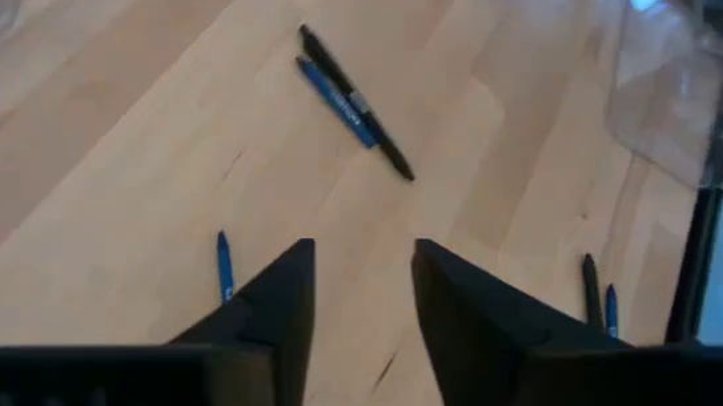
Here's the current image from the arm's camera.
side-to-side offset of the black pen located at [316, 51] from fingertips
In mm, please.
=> 16 mm left
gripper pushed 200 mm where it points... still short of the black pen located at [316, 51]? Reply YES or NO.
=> YES
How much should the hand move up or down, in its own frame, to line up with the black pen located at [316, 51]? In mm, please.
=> 41 mm up
